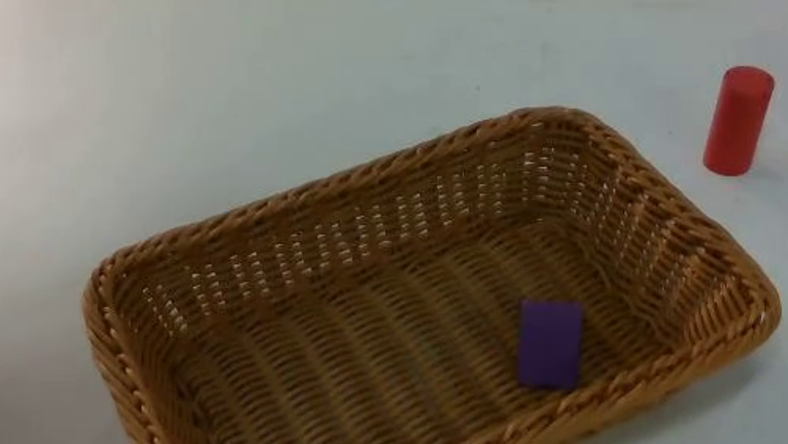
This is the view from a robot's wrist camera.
**Question:** Where in the image do you see the basket, and how far from the camera (in centimeters)?
**Answer:** (420, 164), 52.1 centimetres

**Question:** gripper aperture needed for the purple block? Answer in a sentence.
**Answer:** To grasp the purple block, the gripper must open about 2.9 centimetres.

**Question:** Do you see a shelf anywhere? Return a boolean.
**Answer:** false

